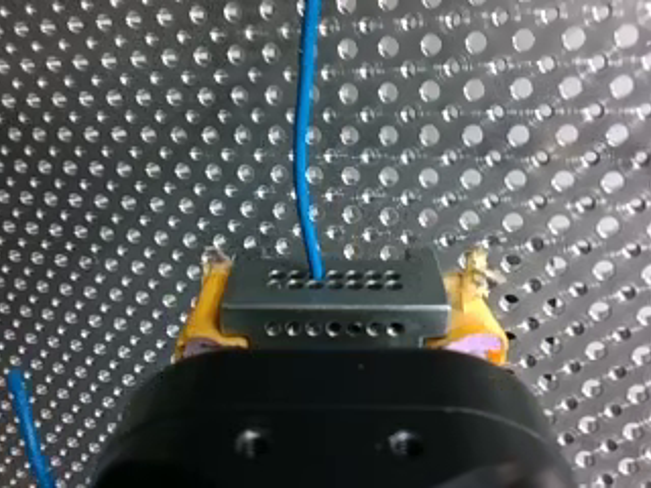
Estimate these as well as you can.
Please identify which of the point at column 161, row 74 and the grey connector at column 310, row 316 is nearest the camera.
The grey connector at column 310, row 316
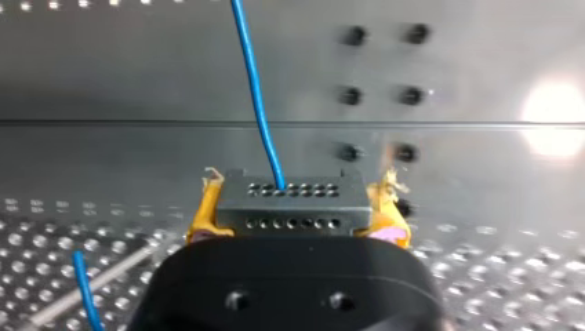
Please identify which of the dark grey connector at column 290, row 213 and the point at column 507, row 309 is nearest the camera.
The dark grey connector at column 290, row 213
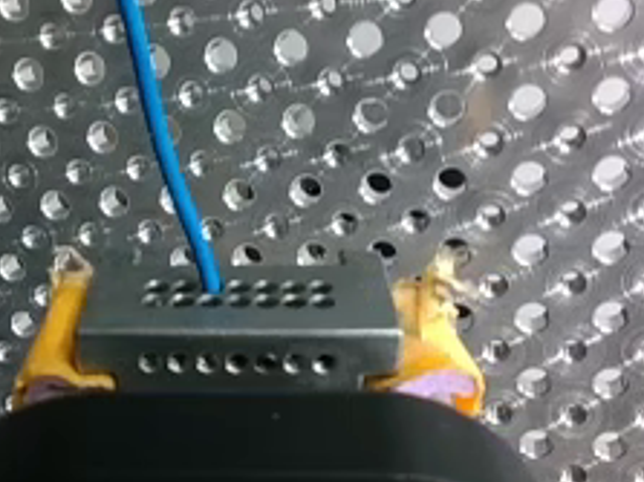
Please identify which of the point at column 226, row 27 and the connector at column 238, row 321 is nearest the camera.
The connector at column 238, row 321
